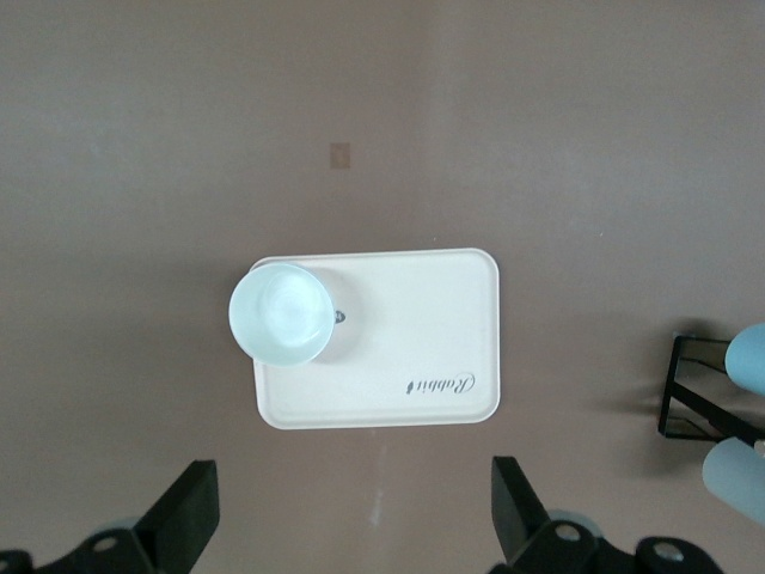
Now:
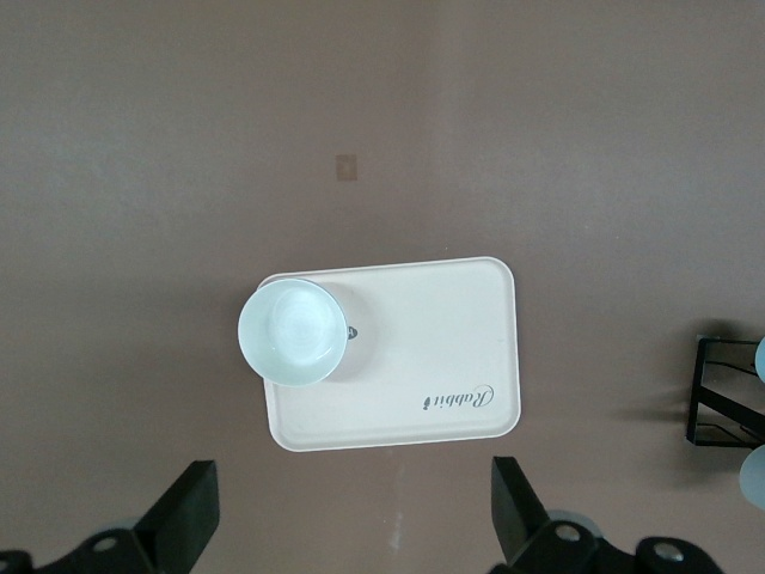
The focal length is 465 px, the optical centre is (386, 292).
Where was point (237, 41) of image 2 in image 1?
[236, 25]
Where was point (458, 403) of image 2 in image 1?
[440, 389]
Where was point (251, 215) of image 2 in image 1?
[246, 199]
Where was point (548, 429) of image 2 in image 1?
[525, 417]
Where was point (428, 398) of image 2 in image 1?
[411, 383]
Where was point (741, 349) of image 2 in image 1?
[714, 348]
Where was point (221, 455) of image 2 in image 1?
[211, 429]
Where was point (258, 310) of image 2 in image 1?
[250, 292]
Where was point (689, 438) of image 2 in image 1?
[660, 430]
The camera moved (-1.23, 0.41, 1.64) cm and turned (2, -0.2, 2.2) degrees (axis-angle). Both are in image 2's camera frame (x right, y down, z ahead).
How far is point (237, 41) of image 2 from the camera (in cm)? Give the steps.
In image 1: (236, 25)
Lens distortion: small
Without the rotation = (236, 25) rotated by (-2, 0.2, -2.2) degrees = (231, 52)
Shift in y = 52 - 41 = 11 px
Pixels from centre = 52 - 292 = -240 px
Depth = (focal length × move down - pixels from centre × move ahead) / shift = (465 × 0.41 - (-240) × 1.64) / 11 = (190.65 - (-393.6)) / 11 = 584.25 / 11 = 53.1 cm
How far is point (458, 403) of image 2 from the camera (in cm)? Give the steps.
In image 1: (440, 389)
Lens distortion: small
Without the rotation = (440, 389) rotated by (-2, 0.2, -2.2) degrees = (446, 404)
Shift in x = 446 - 458 = -12 px
Pixels from centre = 446 - 386 = 60 px
Depth = (focal length × move right - pixels from centre × move ahead) / shift = (465 × (-1.23) - 60 × 1.64) / (-12) = (-571.95 - 98.4) / (-12) = -670.35 / (-12) = 55.9 cm
